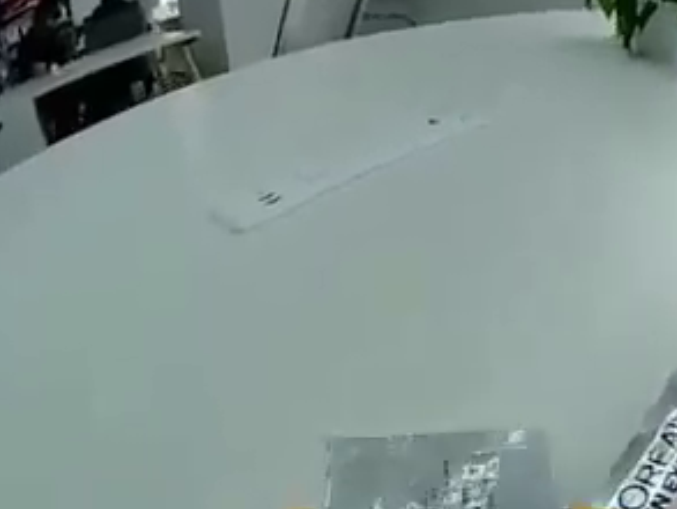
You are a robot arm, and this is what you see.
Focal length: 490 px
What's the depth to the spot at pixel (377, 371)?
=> 23.2 cm
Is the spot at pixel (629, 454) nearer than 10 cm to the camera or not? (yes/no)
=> no
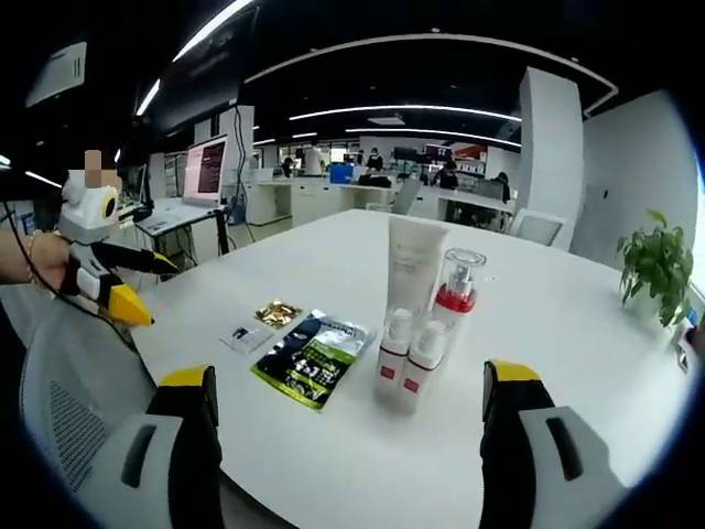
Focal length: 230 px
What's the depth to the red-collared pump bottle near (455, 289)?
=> 20.1 cm
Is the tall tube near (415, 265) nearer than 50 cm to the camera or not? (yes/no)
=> yes
